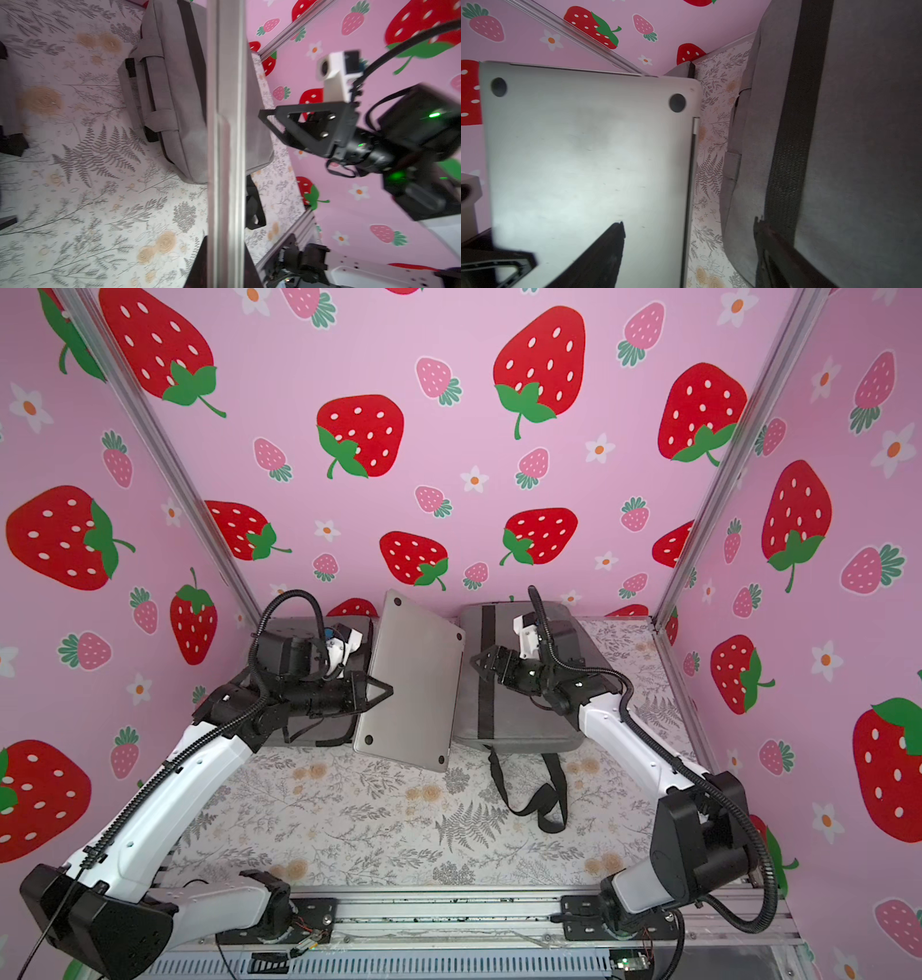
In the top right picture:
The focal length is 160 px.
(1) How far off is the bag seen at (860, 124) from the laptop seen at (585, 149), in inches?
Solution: 10.0
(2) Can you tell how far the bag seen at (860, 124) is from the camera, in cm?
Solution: 15.0
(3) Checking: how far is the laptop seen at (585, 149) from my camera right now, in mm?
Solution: 149
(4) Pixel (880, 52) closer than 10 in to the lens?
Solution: Yes
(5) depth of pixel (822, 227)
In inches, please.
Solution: 6.0
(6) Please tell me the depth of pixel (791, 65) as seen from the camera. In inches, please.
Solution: 8.3
